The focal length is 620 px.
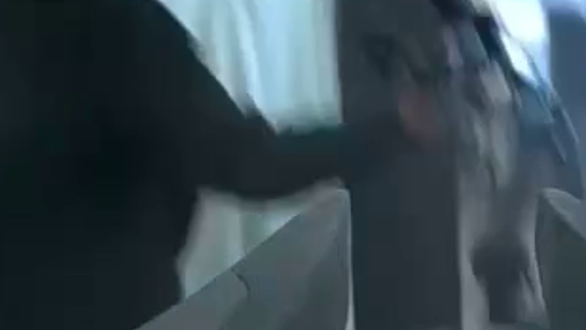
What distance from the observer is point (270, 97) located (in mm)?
2454

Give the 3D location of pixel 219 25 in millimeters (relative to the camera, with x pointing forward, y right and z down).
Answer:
(2276, -260, -509)

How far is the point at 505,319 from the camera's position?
3.252ft

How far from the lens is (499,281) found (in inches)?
38.99

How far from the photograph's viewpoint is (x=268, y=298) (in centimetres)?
6.9

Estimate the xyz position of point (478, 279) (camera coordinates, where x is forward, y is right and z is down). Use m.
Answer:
(1.017, 0.313, 0.193)

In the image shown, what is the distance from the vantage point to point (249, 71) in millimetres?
2382

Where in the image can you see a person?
(2, 120)

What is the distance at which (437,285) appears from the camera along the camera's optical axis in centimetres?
287.4

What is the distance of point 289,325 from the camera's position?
0.216 feet

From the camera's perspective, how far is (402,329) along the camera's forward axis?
115.46 inches
